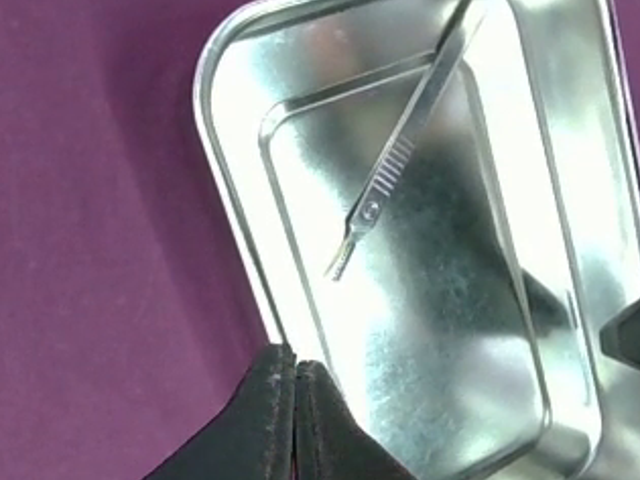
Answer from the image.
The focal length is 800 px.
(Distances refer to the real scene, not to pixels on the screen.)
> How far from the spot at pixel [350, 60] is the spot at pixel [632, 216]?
About 0.12 m apart.
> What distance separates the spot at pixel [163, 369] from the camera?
Approximately 0.27 m.
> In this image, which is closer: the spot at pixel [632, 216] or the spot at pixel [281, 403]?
The spot at pixel [281, 403] is closest.
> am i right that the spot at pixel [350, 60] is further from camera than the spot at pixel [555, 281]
no
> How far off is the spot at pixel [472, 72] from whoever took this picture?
Around 0.31 m.
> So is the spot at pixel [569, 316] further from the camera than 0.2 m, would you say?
yes
